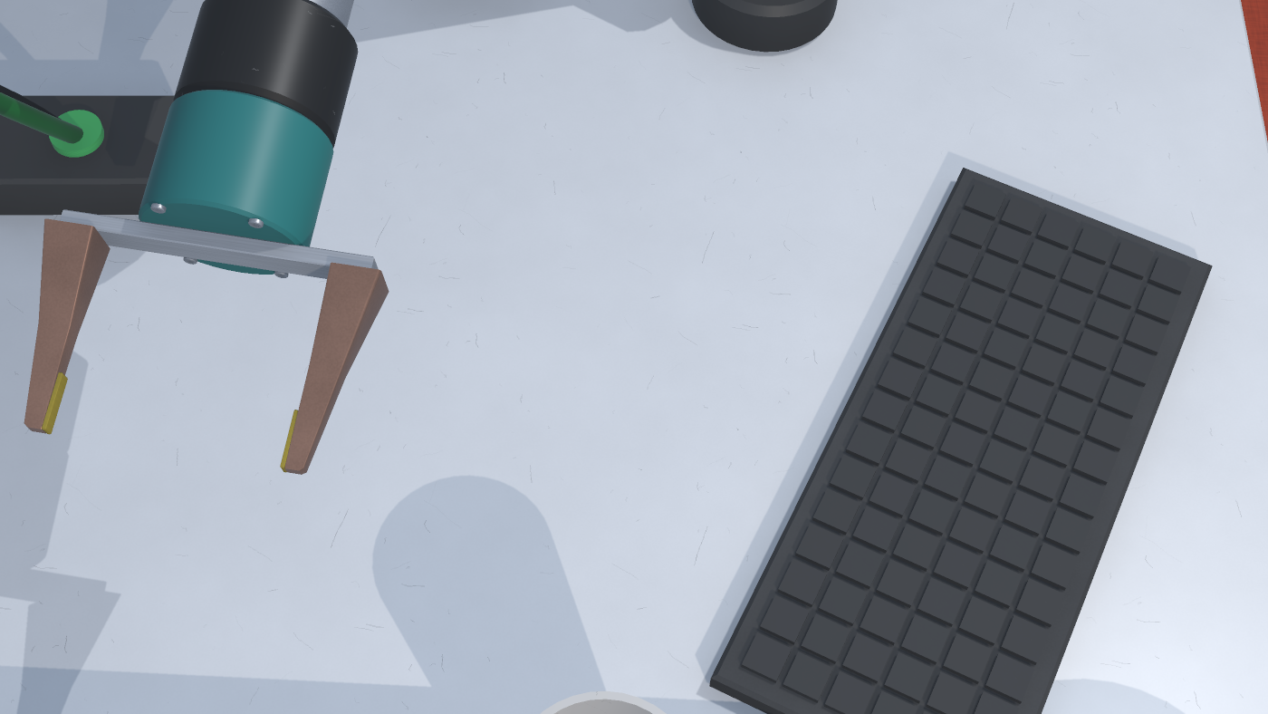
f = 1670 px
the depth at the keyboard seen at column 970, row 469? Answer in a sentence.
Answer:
It's about 29.5 inches away.
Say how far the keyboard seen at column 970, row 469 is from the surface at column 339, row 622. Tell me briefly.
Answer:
Just about 11.3 inches.
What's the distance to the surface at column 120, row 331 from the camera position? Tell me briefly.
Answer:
31.3 inches.
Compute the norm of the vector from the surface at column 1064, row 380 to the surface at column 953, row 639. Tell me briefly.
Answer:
Roughly 5.6 inches in a straight line.
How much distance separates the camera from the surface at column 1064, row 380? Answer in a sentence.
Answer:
It's roughly 30.5 inches from the lens.
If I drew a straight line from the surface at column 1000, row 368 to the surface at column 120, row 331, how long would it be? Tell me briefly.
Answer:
Looks like 16.4 inches.
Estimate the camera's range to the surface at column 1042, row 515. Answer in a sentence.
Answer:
The camera is 29.1 inches from the surface at column 1042, row 515.
